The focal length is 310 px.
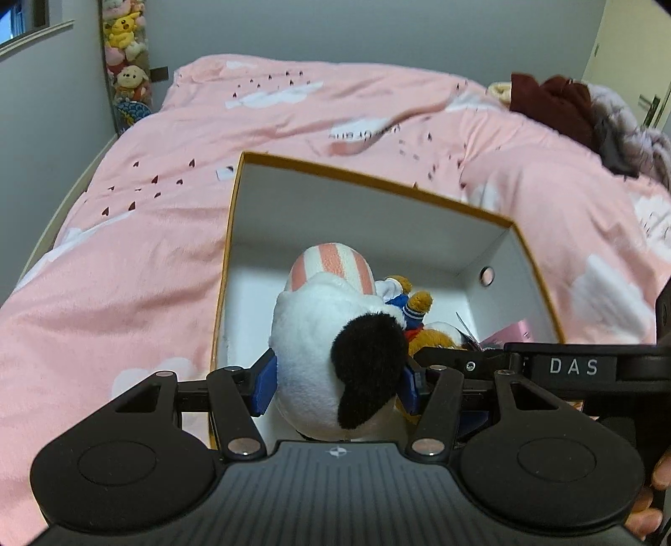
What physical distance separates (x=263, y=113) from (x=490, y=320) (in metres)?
0.542

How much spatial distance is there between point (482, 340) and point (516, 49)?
7.193 feet

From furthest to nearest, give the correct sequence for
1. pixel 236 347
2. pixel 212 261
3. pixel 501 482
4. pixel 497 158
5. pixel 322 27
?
pixel 322 27, pixel 497 158, pixel 212 261, pixel 236 347, pixel 501 482

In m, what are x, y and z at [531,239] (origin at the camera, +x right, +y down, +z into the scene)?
(0.234, -0.050, 0.324)

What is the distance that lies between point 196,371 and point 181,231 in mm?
138

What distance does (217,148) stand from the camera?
46.6 centimetres

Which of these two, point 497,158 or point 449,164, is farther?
point 449,164

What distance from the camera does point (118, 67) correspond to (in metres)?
1.071

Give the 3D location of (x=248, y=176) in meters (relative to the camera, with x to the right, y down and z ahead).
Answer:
(-0.070, -0.082, 0.231)

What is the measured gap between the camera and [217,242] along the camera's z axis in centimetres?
29.2

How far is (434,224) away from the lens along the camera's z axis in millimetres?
305

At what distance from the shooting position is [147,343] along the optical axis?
0.680 feet

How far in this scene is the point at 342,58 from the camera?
4.905ft

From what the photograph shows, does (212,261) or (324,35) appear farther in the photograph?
(324,35)

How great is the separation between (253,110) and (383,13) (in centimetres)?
143.1

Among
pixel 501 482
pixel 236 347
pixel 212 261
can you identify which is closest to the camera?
pixel 501 482

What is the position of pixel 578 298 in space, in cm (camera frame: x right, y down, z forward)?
(26.8, 2.0, 27.2)

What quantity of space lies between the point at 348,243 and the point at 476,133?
47.5 centimetres

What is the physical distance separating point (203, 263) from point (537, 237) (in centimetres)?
37.0

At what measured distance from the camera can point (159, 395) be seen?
77 mm

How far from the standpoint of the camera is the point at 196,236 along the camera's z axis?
284 mm

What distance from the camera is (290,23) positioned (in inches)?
50.32

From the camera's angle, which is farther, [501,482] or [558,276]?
[558,276]
